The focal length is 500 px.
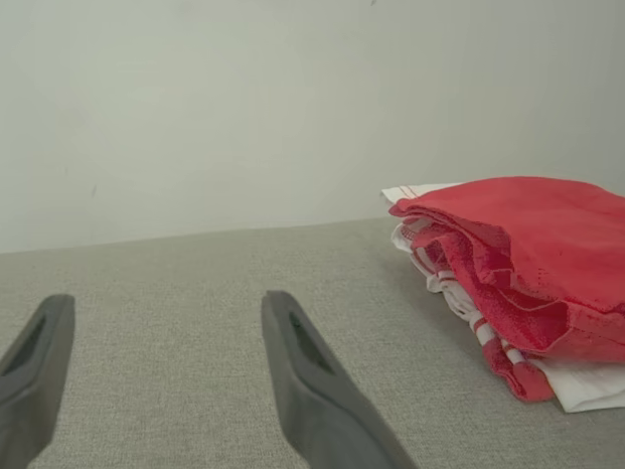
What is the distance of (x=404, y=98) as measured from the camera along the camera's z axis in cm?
67.4

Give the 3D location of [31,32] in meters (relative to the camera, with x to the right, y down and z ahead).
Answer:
(-0.340, -0.253, 0.555)

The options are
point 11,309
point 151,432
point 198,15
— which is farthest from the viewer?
point 198,15

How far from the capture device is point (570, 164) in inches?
29.54

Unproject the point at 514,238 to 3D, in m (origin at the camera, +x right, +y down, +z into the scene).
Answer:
(0.099, 0.002, 0.282)

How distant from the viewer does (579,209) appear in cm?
35.6

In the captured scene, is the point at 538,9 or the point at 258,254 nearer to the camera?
the point at 258,254

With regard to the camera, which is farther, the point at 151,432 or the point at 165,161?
the point at 165,161

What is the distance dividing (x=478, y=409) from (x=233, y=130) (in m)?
0.472

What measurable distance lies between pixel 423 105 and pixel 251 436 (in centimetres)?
53.5

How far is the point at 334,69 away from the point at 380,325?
15.98 inches

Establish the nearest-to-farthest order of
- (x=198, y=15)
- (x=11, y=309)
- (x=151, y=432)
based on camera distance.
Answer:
(x=151, y=432) → (x=11, y=309) → (x=198, y=15)

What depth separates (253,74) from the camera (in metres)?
0.627

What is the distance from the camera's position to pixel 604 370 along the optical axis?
28.8 cm

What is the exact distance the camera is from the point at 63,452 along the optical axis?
0.222 metres

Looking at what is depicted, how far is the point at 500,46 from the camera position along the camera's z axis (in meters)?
0.671

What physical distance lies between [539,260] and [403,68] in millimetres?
434

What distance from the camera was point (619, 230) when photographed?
1.101 feet

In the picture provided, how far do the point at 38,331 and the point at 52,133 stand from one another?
0.617m

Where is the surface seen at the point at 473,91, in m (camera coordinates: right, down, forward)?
(0.192, -0.177, 0.686)

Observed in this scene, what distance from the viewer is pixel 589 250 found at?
0.983 ft

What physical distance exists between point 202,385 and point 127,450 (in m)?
0.056
